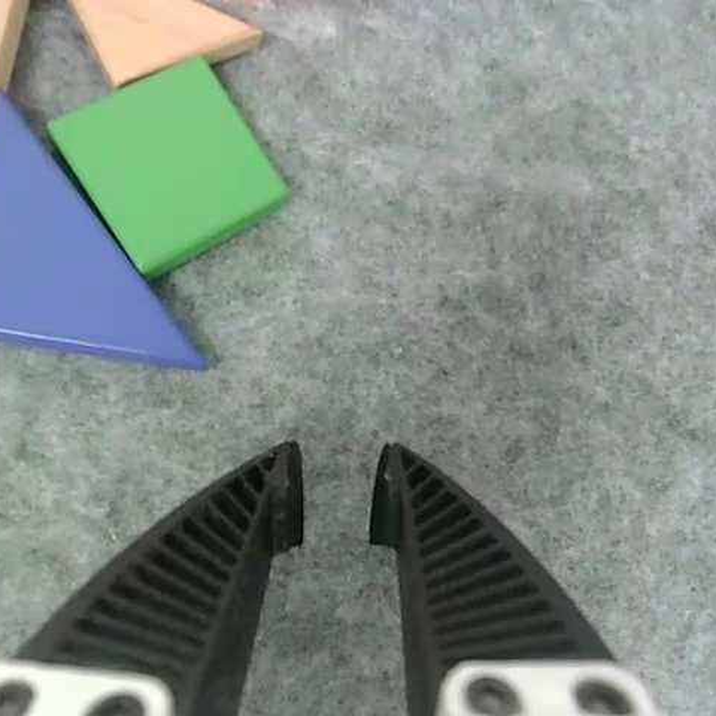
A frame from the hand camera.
Prompt: For the green square at [169, 163] to reach the location of the purple-blue triangle at [44, 276], what distances along the camera's left/right, up/down and forward/back are needed?
Response: 2.1 cm to the left, then 2.4 cm down, then 1.0 cm back

Prompt: The green square remains still. In the picture, must the tan triangle at [139, 36] travel down or up to get to it?
Response: down

Prompt: Hey, can you tell me if the green square is wider than 2 cm? True or false?
Response: true

